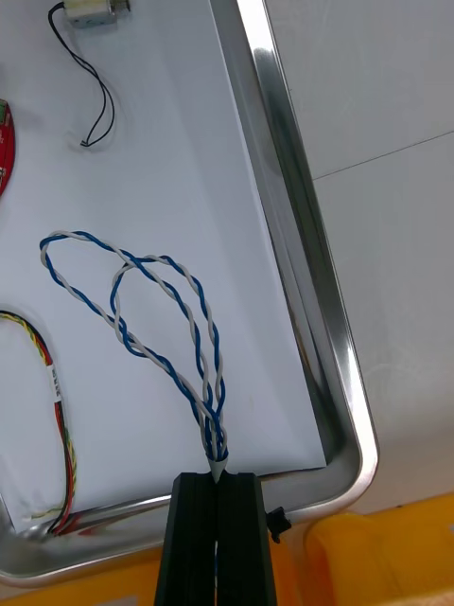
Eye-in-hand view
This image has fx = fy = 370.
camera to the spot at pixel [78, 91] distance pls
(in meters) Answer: I'd estimate 0.18 m.
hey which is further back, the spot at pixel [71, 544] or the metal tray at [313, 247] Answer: It would be the spot at pixel [71, 544].
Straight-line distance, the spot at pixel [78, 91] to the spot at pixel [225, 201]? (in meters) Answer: Best guess: 0.09 m.
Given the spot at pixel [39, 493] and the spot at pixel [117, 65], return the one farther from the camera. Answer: The spot at pixel [39, 493], it's more distant.
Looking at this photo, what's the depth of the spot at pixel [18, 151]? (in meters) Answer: Close to 0.19 m.
